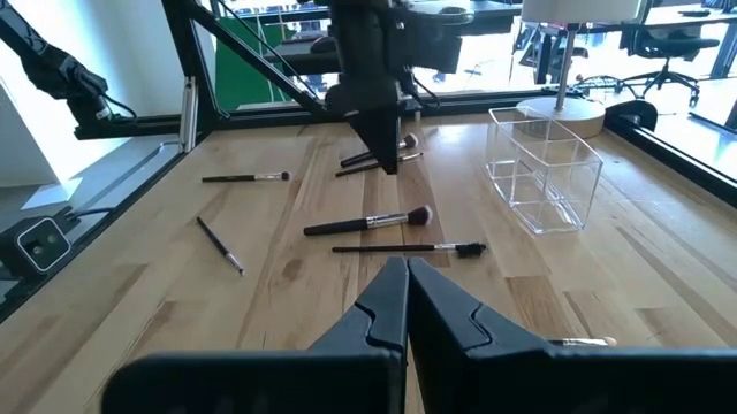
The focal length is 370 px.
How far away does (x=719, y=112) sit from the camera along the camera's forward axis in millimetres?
2943

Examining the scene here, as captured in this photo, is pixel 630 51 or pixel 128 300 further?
pixel 630 51

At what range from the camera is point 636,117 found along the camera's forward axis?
0.610 meters

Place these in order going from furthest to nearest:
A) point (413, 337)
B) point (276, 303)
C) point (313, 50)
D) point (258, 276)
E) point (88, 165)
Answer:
point (88, 165) → point (313, 50) → point (258, 276) → point (276, 303) → point (413, 337)

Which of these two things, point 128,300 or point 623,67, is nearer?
point 128,300

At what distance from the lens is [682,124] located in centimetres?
293.4

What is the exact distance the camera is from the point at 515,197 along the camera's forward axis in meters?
0.451

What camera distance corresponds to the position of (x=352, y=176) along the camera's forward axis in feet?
1.747

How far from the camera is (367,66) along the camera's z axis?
32.0 cm

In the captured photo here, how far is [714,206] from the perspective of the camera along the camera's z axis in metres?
0.409

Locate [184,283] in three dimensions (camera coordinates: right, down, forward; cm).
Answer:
(-18.3, 7.2, 35.8)

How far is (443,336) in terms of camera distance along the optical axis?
69 millimetres

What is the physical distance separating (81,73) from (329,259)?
26.59 inches

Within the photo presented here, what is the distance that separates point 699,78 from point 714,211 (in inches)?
162.36

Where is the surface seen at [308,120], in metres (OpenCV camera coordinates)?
(-0.132, -0.175, 0.740)

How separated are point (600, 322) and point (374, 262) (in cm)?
19.4

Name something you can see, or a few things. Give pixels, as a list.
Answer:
- clear plastic holder [541, 167]

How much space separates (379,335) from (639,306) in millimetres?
320
